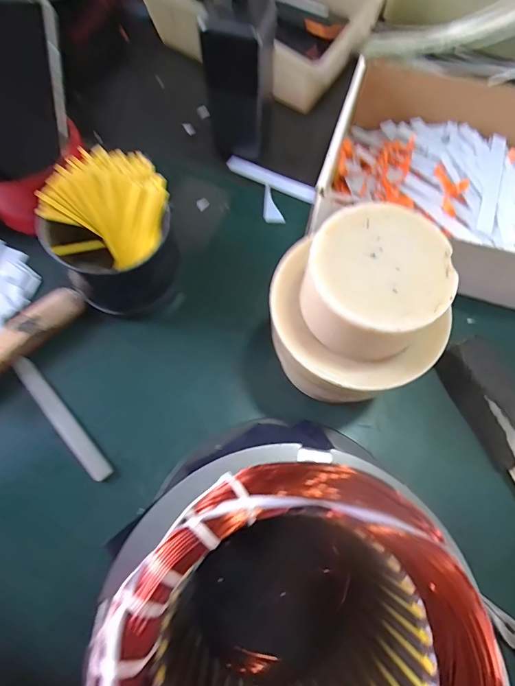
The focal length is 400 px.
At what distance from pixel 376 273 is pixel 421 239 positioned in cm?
3.4

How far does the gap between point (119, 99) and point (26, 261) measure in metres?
0.23

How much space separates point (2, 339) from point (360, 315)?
0.29 m

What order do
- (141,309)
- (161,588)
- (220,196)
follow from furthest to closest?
(220,196) → (141,309) → (161,588)

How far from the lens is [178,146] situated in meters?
0.43

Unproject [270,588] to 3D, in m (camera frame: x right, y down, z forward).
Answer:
(0.009, 0.162, 0.264)

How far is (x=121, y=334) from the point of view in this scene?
36.3 centimetres

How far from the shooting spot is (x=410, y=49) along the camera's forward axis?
1.609 ft

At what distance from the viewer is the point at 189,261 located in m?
0.38

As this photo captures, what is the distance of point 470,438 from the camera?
1.064 feet

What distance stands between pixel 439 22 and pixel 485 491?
1.706 ft

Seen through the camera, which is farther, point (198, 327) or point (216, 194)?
point (216, 194)

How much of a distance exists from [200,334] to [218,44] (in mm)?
242

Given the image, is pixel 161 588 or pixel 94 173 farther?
pixel 94 173

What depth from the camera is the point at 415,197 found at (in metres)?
0.38

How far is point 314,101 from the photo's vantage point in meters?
0.46

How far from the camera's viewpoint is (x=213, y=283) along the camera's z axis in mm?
382

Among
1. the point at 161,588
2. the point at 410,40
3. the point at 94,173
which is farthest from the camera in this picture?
the point at 410,40

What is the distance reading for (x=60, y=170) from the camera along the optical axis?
0.32 metres

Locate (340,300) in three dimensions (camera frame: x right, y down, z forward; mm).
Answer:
(43, -22, 204)

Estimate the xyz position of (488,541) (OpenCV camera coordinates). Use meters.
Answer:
(0.179, 0.154, 0.311)

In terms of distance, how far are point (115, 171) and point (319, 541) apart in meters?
0.32

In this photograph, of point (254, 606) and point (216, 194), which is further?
point (216, 194)
